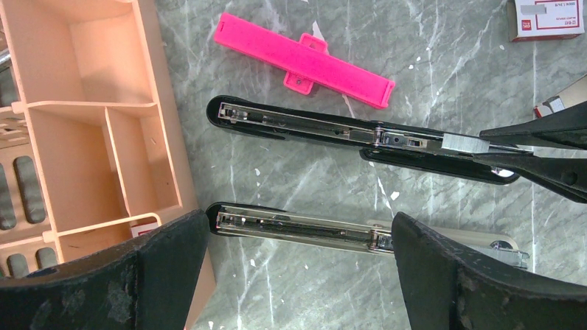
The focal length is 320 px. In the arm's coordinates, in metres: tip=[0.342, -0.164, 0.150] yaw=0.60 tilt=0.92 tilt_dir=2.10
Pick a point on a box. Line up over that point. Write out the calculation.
Box: pixel (543, 20)
Spot straight below the gripper: (292, 202)
Offset right in the picture ≈ 0.234 m
Offset up in the picture ≈ 0.172 m
Picture right, in the arm's axes = (cos(yaw), sin(yaw)) = (cos(0.60), sin(0.60)) = (0.825, 0.565)
Picture up, in the arm's axes = (-sin(yaw), cos(yaw)) = (-0.565, 0.825)
Move = offset right × picture right + offset up × picture up = 0.234 × (0.825, 0.565) + 0.172 × (-0.565, 0.825) = (0.096, 0.274) m
New position = tip + move = (0.342, -0.164) + (0.096, 0.274) = (0.438, 0.110) m
Distance to move = √(0.096² + 0.274²) = 0.290 m
Lined up to begin with (within 0.02 m)? 0.290 ≥ 0.02, so no
